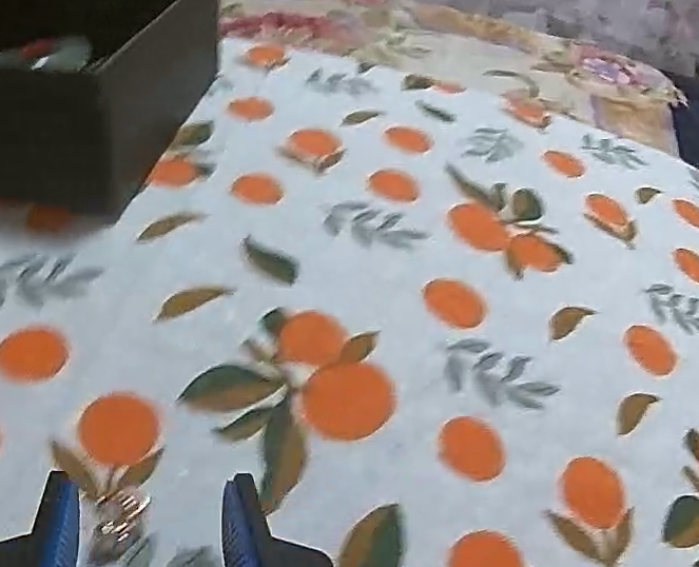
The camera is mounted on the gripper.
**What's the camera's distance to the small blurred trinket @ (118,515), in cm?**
13.5 cm

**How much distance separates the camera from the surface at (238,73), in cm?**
30.6 cm

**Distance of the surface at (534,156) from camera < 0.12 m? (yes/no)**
no

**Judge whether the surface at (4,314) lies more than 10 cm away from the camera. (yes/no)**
yes

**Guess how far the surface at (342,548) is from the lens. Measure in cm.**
14.0 cm

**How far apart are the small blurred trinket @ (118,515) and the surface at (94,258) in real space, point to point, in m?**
0.091 m

